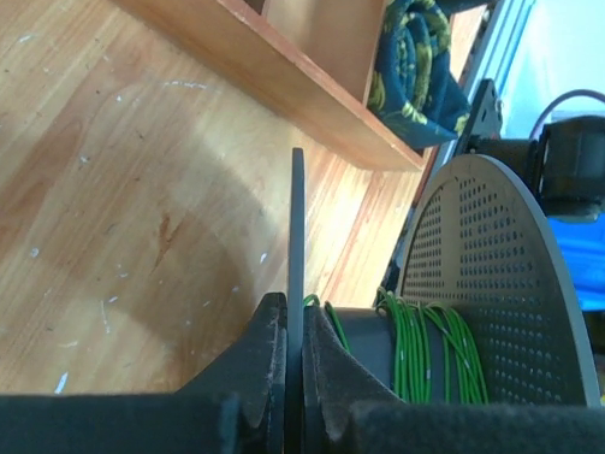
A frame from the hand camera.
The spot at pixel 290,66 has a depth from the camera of 22.7 cm.
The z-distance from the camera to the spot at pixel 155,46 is 22.2 cm.
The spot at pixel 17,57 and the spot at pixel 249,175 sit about 12.6 cm from each other.
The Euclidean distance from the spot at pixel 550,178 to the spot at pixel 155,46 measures 36.1 cm.
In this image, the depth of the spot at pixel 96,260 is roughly 21.0 cm.
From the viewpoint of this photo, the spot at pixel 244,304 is 28.6 cm away.
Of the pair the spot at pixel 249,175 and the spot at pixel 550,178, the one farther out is the spot at pixel 550,178.
